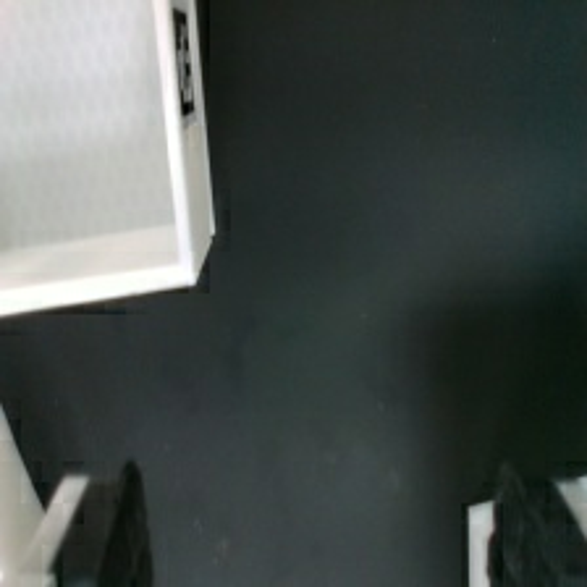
<question>What depth would a depth sensor at the camera report for the spot at pixel (74,347) in meters?</question>
<answer>0.195</answer>
<question>Camera-to-spot at pixel (258,491) range in meters?</question>
<answer>0.211</answer>
<question>Does the spot at pixel (509,234) sit beyond the 0.1 m mark from the camera?</question>
<answer>yes</answer>
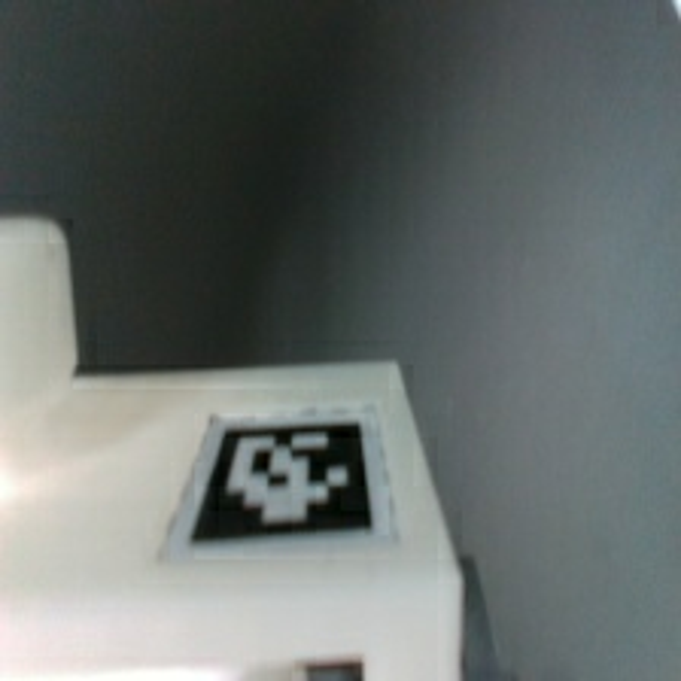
<question>What depth would a depth sensor at the camera report for the spot at pixel (439,305) in meters?</question>
<answer>0.139</answer>
<question>Camera-to-spot at pixel (71,180) range in meters?</question>
<answer>0.126</answer>
<question>Does the spot at pixel (582,414) sit beyond the 0.3 m mark from the camera?</question>
<answer>no</answer>
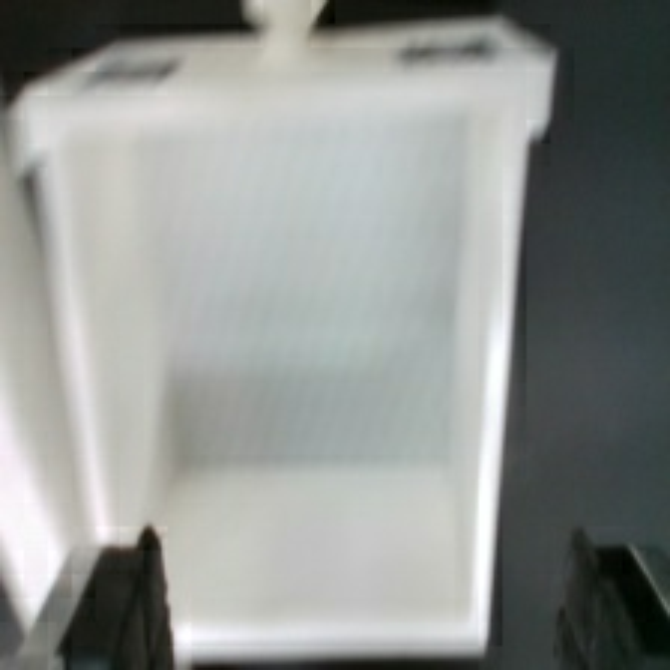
<question>What depth would a depth sensor at the camera report for the spot at pixel (22,34) in meters?</question>
<answer>0.139</answer>
<question>Camera-to-spot at pixel (282,58) range in meters?</question>
<answer>0.122</answer>
<question>Does the spot at pixel (61,542) sit beyond the 0.4 m mark from the camera?</question>
<answer>no</answer>
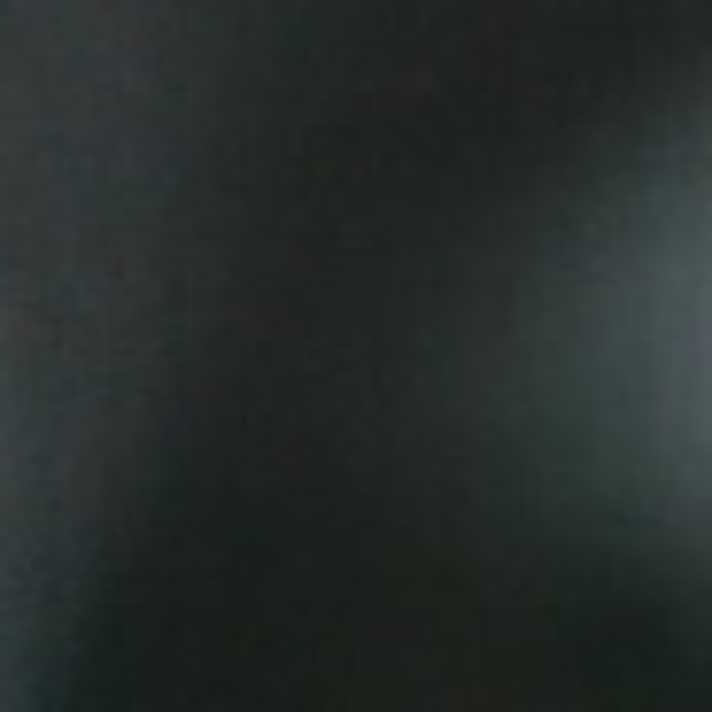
<question>What depth would a depth sensor at the camera report for the spot at pixel (646,290) in meters?</question>
<answer>0.072</answer>
<question>Camera-to-spot at pixel (359,545) range in meters?</question>
<answer>0.077</answer>
<question>Does the spot at pixel (220,297) sit beyond the 0.04 m mark from the camera?</question>
<answer>yes</answer>
